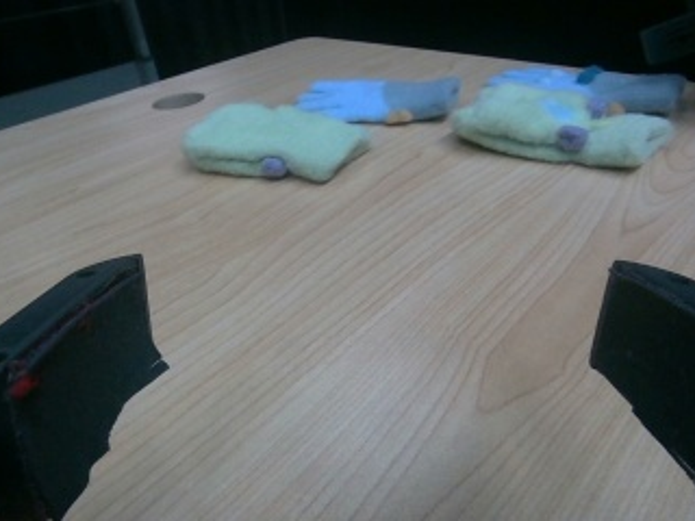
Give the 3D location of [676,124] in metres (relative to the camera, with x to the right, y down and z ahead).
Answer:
(0.218, -0.090, 0.320)

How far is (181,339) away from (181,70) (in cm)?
169.8

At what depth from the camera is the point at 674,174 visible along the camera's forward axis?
264 mm

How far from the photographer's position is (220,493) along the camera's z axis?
13.2cm

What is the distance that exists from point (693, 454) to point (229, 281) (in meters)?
0.176

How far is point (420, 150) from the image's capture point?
310 mm

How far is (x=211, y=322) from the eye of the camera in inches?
7.47

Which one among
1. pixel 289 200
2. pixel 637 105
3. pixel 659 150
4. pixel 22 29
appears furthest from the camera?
pixel 22 29

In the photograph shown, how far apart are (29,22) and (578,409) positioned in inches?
72.03

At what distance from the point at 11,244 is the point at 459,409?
24.8cm

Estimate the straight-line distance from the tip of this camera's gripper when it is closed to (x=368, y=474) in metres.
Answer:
0.058

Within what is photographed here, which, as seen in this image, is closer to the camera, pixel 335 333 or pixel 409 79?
pixel 335 333

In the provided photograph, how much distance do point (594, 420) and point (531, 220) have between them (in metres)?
0.114

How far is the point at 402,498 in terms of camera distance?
12.9cm

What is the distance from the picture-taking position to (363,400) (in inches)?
6.12

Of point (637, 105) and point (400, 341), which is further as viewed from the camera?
point (637, 105)

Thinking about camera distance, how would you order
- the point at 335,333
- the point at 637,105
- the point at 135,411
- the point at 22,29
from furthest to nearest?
the point at 22,29 > the point at 637,105 > the point at 335,333 > the point at 135,411

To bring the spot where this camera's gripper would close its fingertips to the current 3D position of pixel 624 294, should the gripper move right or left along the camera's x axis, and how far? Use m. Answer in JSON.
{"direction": "right", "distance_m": 0.044}

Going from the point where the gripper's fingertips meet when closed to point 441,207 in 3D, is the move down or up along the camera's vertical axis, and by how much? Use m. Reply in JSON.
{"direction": "up", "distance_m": 0.036}

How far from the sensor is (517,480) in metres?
0.131

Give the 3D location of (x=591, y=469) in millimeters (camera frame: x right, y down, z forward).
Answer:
(68, 58, 133)

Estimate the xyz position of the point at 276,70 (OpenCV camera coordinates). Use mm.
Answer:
(-76, -203, 500)

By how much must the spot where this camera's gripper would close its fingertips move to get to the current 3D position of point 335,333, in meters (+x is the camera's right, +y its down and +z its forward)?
(-0.010, 0.020, 0.067)

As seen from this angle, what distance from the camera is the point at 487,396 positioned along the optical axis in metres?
0.154

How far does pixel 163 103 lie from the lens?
17.44 inches

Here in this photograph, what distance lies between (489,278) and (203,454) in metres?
0.131
